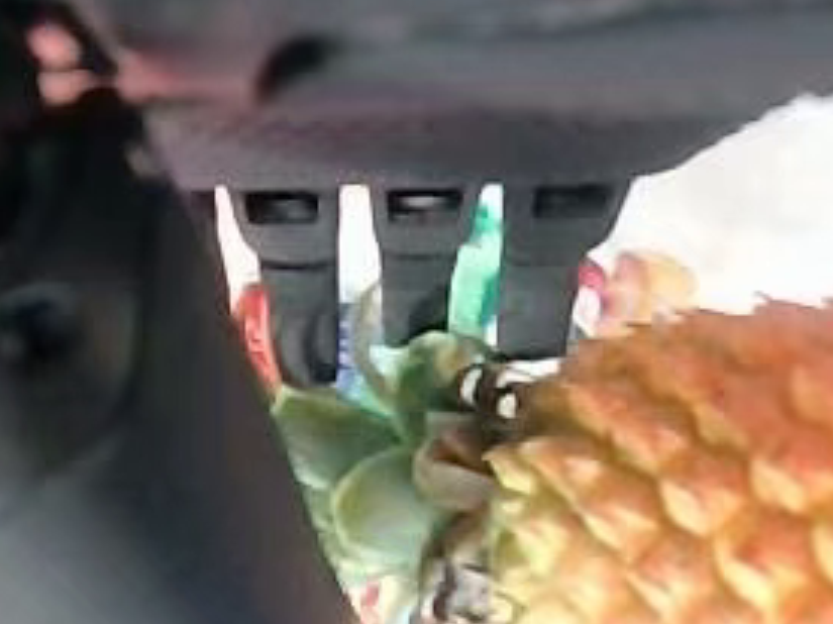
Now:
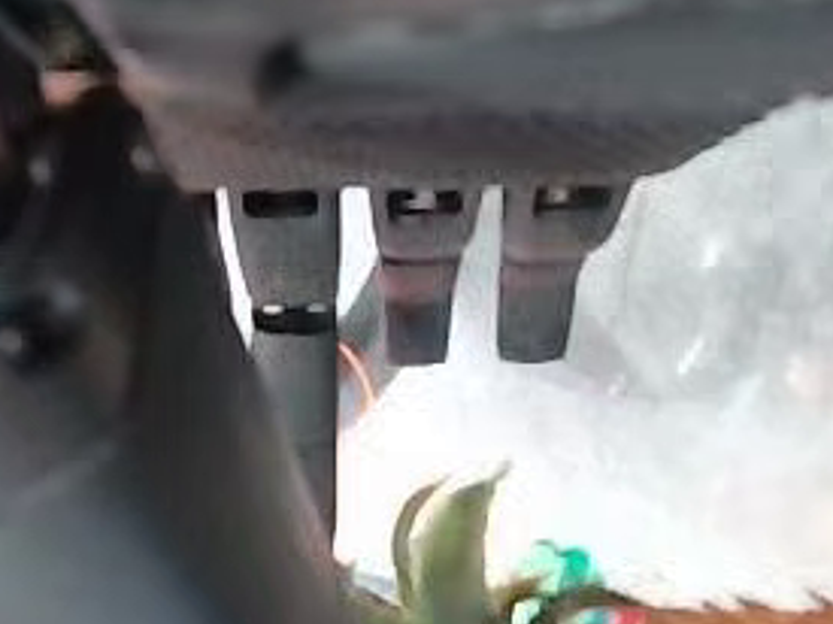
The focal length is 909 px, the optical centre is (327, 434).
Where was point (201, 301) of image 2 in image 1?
on the gripper
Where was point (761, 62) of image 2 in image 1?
on the gripper
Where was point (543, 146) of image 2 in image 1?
on the gripper
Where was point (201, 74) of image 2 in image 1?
on the gripper
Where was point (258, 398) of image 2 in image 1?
on the gripper
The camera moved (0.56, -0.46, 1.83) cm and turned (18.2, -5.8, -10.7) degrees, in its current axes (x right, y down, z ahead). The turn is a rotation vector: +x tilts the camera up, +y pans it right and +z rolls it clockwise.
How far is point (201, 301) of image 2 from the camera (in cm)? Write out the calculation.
In image 1: it moves with the camera, so can't triangulate
Depth ≈ 6.6 cm
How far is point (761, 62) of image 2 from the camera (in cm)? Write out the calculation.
In image 1: it moves with the camera, so can't triangulate
Depth ≈ 5.9 cm
